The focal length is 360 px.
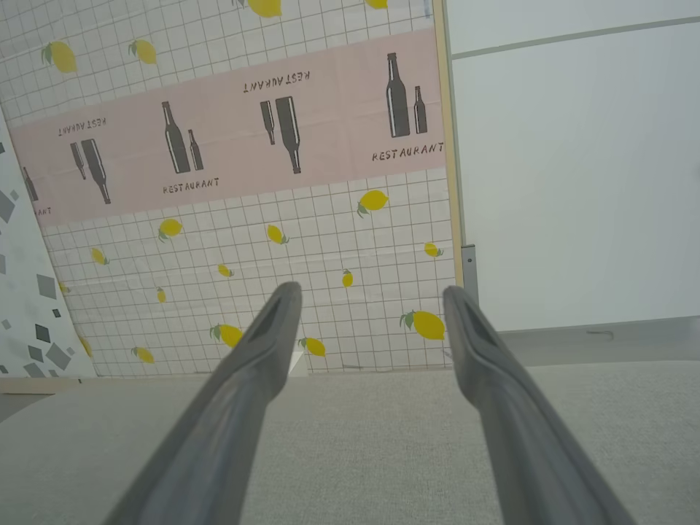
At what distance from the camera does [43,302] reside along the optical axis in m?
1.227

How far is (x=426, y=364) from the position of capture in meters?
0.996

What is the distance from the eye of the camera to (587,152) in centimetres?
95.2

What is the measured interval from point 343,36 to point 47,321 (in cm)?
133.2

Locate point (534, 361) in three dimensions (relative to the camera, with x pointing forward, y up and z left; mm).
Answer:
(1043, -291, -546)

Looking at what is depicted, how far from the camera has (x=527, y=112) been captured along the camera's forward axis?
0.960m

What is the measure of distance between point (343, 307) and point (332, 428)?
0.611 meters

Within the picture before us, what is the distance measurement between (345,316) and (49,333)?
3.534 ft

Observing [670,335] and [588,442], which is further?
[670,335]

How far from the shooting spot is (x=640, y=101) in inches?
35.47

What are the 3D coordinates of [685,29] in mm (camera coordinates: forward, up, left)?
(844, 590, -849)

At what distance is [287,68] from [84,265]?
883 mm

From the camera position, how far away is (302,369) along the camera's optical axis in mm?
1042

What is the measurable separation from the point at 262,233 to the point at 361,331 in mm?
386

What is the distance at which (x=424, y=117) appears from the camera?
0.839 metres

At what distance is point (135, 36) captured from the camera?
910 millimetres

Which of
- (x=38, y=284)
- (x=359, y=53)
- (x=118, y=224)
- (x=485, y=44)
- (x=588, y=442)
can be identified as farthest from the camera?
(x=38, y=284)

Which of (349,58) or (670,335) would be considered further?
(670,335)

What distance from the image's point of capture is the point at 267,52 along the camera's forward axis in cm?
86.5

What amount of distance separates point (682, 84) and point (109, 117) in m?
1.525

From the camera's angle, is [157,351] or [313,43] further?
[157,351]

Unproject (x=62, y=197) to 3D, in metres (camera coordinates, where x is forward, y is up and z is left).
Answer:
(1.085, 0.197, 0.864)

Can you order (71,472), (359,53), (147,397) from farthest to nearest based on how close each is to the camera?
(359,53) → (147,397) → (71,472)
